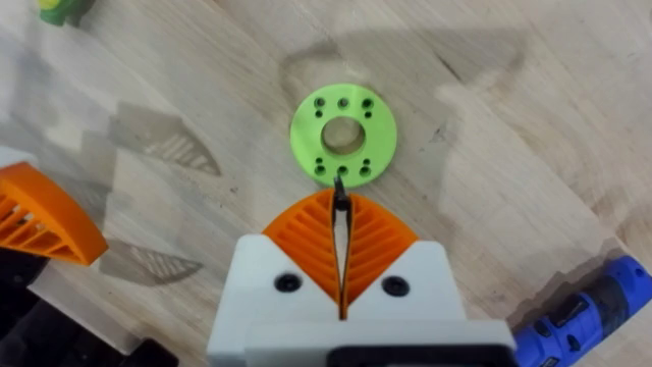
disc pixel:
342,135
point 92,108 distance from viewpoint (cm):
32.9
